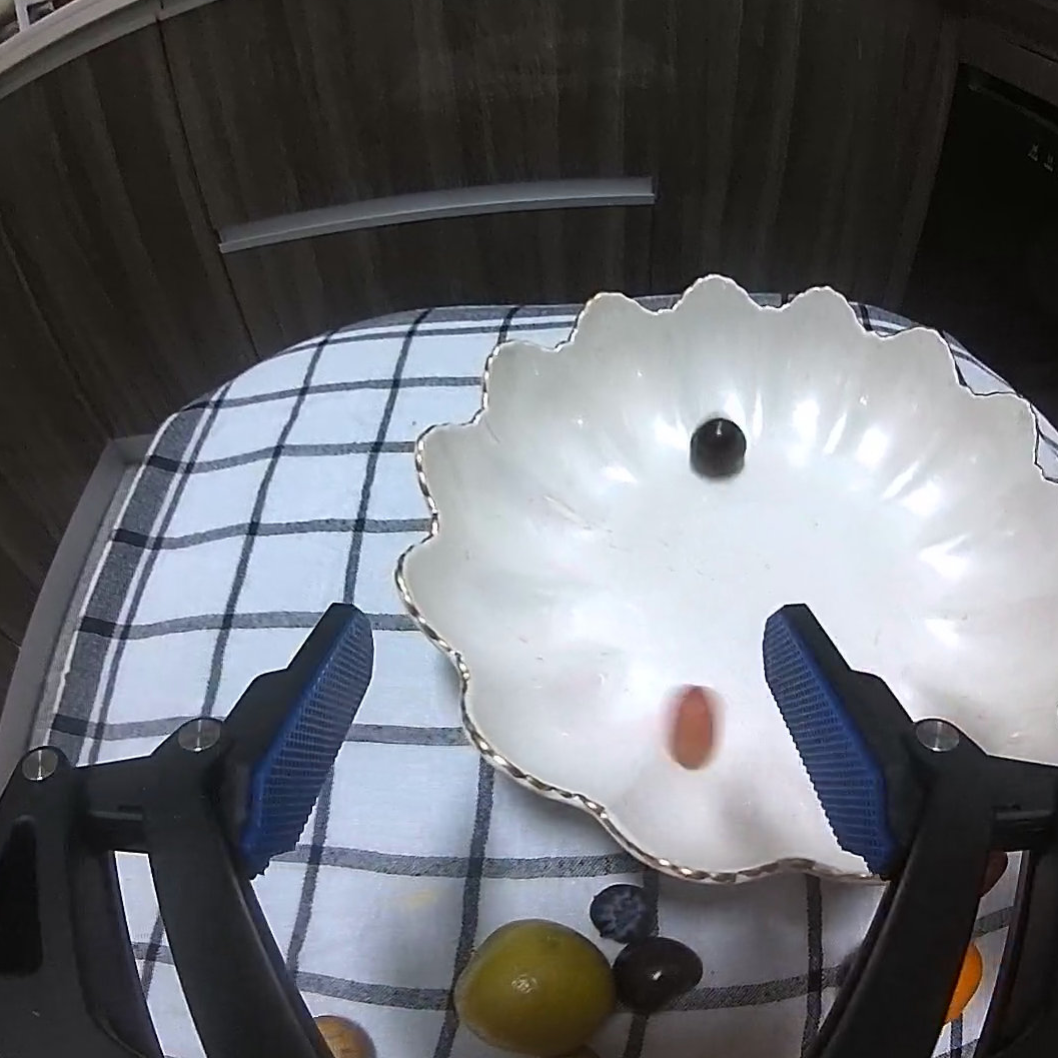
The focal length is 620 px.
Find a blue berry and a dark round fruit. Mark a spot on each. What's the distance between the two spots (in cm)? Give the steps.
Blue berry: pixel (623, 911), depth ≈ 15.7 cm
Dark round fruit: pixel (716, 448), depth ≈ 28.5 cm
Gap in the image plane ≈ 15.7 cm
Depth gap = 28.5 - 15.7 = 12.8 cm
Total distance = sqrt(gap in the image plane^2 + depth gap^2) = sqrt(15.7^2 + 12.8^2) = 20.3 cm
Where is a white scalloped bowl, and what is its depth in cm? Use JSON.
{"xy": [926, 490], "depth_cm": 26.6}
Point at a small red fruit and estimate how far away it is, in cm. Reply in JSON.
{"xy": [691, 726], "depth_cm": 20.9}
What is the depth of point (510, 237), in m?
0.75
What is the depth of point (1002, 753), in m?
0.15
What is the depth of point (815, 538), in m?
0.27
